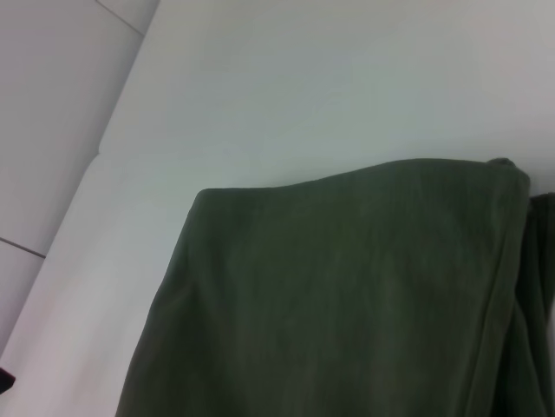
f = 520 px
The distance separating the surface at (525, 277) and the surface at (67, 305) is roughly 514 mm.
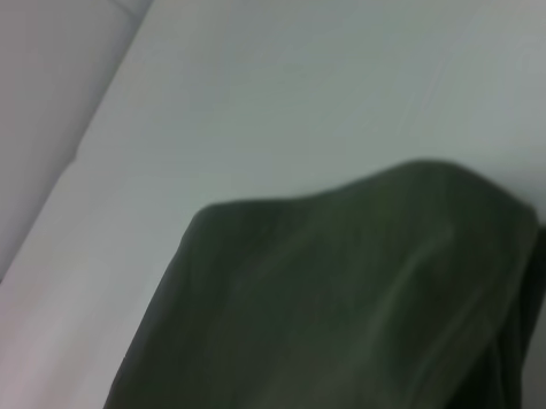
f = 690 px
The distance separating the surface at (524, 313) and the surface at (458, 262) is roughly 35 mm.
